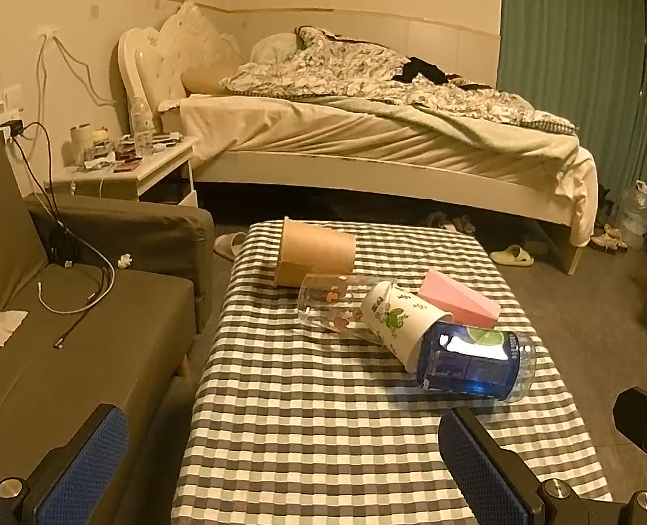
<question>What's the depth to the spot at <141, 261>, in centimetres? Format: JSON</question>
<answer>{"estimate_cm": 85.6}</answer>
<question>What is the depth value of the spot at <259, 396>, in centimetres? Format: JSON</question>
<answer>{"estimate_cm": 32.8}</answer>
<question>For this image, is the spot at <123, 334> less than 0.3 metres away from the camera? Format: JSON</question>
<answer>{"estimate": false}</answer>
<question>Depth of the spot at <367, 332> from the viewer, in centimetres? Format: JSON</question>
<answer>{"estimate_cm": 38.3}</answer>
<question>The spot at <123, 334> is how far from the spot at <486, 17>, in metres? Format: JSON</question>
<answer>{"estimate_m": 3.152}</answer>
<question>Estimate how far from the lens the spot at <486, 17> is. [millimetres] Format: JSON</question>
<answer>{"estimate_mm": 2300}</answer>
